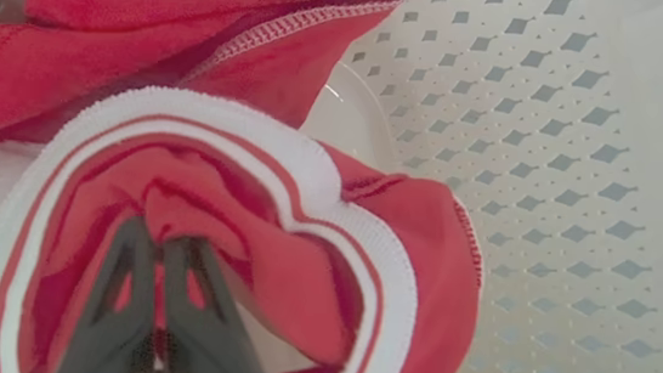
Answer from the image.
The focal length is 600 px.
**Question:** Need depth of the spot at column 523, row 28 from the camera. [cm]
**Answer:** That's 20.8 cm.

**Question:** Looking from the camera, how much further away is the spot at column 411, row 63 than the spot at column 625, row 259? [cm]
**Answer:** About 3.8 cm.

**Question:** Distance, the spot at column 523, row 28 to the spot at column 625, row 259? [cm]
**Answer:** Straight line: 7.5 cm.

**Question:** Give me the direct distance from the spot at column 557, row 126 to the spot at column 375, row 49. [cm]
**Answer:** approx 6.9 cm

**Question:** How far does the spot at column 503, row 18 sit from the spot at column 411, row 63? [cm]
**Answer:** roughly 3.7 cm

